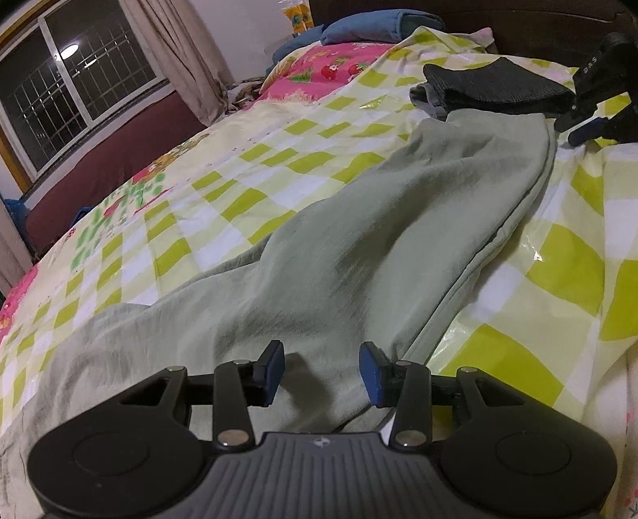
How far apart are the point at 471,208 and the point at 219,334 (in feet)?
0.589

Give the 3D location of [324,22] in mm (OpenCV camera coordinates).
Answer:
(24, -1118, 1095)

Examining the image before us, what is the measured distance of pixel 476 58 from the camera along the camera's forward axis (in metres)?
0.478

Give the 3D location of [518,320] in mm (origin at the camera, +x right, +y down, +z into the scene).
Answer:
(111, 32, 138)

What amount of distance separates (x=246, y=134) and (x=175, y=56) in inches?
63.77

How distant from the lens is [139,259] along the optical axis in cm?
36.8

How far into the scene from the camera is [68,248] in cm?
68.5

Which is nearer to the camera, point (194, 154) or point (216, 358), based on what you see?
point (216, 358)

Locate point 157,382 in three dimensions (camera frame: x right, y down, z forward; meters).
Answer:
(-0.051, 0.038, 0.080)

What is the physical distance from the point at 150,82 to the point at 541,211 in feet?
7.907

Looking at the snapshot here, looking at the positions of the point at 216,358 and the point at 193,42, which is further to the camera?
the point at 193,42

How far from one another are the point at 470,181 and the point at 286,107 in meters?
0.673

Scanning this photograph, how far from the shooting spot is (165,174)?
0.699 meters

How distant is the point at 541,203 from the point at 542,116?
16.7 centimetres

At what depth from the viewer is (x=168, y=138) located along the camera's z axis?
1.759 m

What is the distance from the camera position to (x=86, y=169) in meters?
1.554

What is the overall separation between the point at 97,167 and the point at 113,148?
0.562ft

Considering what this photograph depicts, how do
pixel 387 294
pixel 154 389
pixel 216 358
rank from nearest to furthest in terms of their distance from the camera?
pixel 154 389 → pixel 216 358 → pixel 387 294

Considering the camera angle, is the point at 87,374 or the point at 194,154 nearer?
the point at 87,374

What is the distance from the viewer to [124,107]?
1651 mm

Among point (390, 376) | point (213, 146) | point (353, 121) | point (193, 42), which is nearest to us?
point (390, 376)

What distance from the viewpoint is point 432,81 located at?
360 mm

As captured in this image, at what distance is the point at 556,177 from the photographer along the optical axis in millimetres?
199
